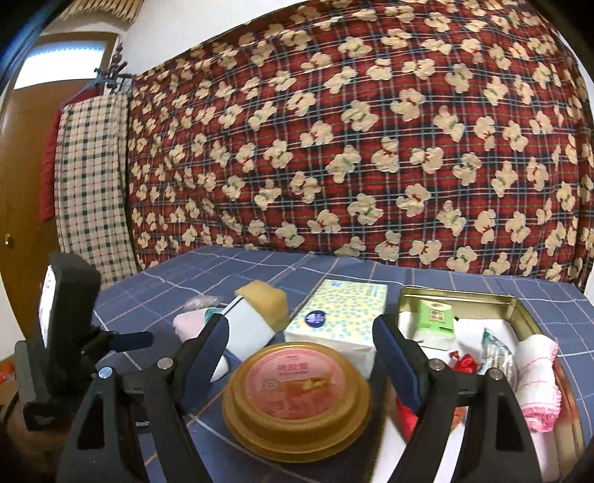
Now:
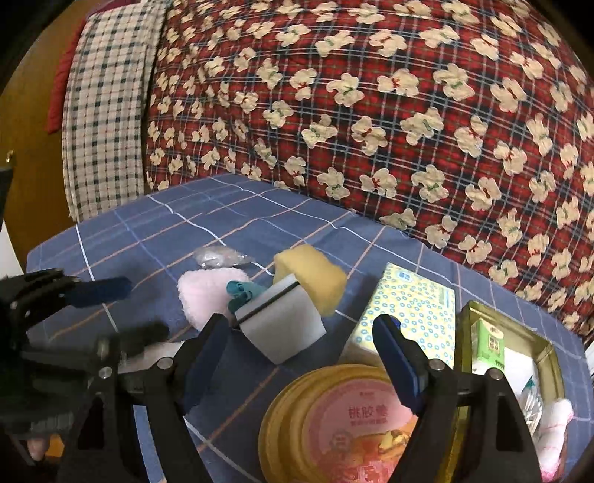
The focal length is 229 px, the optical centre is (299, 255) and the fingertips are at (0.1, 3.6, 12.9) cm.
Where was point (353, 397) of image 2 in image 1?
[281, 359]
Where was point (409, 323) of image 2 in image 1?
[333, 312]
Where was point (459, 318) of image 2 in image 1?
[398, 305]
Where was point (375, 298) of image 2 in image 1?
[308, 302]
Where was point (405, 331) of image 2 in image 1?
[329, 317]
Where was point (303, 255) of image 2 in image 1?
[253, 287]
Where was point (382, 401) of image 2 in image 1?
[305, 360]
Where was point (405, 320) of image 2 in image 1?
[330, 311]
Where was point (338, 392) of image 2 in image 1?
[270, 357]
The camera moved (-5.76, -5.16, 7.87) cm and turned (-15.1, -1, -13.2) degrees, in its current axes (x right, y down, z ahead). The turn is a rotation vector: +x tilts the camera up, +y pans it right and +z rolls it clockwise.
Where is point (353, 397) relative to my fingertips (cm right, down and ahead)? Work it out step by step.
Match in image 1: (281, 359)
Lens distortion: too large to triangulate
Depth by eye ≈ 11.4 cm
Right of the camera ≈ 3.2 cm
Down from the camera ≈ 8.4 cm
From the fingertips = (right, down, depth) - fingertips = (3.2, 8.4, 11.4) - (0.1, 3.6, 12.9) = (3.1, 4.8, -1.5) cm
Between the fingers? no
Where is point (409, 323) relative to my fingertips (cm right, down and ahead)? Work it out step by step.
Match in image 1: (333, 312)
Lens distortion: too large to triangulate
Depth by eye ≈ 16.7 cm
Right of the camera ≈ 9.0 cm
Down from the camera ≈ 5.6 cm
From the fingertips = (right, down, depth) - fingertips = (9.0, 5.6, 16.7) - (0.1, 3.6, 12.9) = (8.9, 2.0, 3.8) cm
Between the fingers? no
